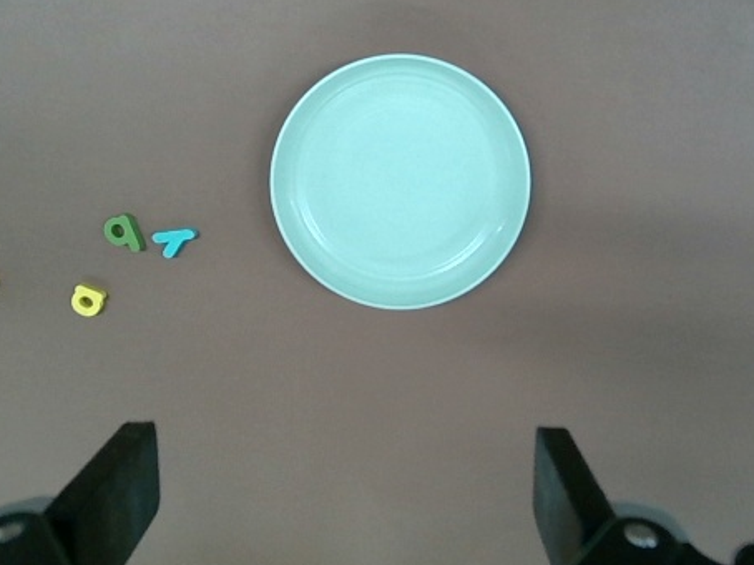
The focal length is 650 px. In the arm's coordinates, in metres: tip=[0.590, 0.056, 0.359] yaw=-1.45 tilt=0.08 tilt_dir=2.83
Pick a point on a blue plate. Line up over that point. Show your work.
Blue plate: at (399, 183)
Spot straight below the gripper: (391, 196)
Offset right in the image ≈ 0.006 m
Offset up in the image ≈ 0.010 m
Image right, in the arm's axes = (cos(yaw), sin(yaw)) = (cos(-1.45), sin(-1.45)) = (0.121, -0.993)
Image up, in the arm's axes = (-sin(yaw), cos(yaw)) = (0.993, 0.121)
Move = offset right × image right + offset up × image up = 0.006 × (0.121, -0.993) + 0.010 × (0.993, 0.121) = (0.011, -0.005) m
Goal = tip + move = (0.590, 0.056) + (0.011, -0.005) = (0.601, 0.051) m
Length of the move = √(0.011² + (-0.005)²) = 0.012 m
Lined up before moving (within 0.02 m)? 0.012 < 0.02, so yes
